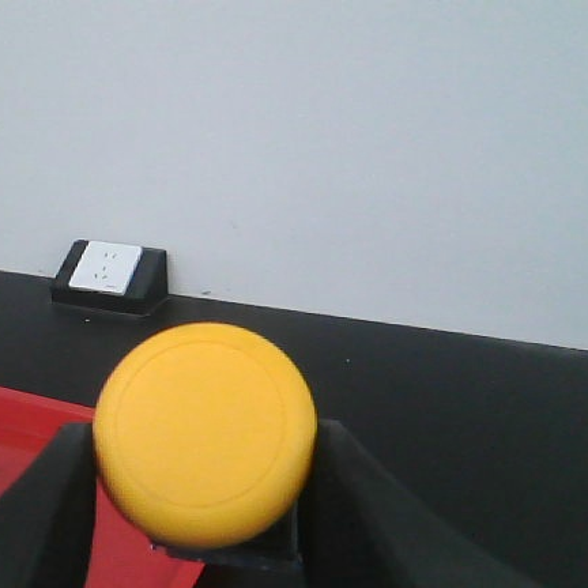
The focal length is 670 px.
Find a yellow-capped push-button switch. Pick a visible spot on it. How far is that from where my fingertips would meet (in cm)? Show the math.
Where the fingertips would meet: pixel (199, 472), depth: about 12.0 cm
Yellow-capped push-button switch: pixel (204, 421), depth: about 10.9 cm
Ahead = object depth - fingertip depth = 10.9 - 12.0 = -1.1 cm
Right of the fingertips: about 0.1 cm
Down from the fingertips: about -1.1 cm
Total distance = sqrt(ahead^2 + right^2 + down^2) = sqrt((-1.1)^2 + 0.1^2 + (-1.1)^2) = 1.6 cm
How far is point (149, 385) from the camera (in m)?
0.11
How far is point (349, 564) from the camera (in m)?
0.09
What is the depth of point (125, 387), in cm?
11.3
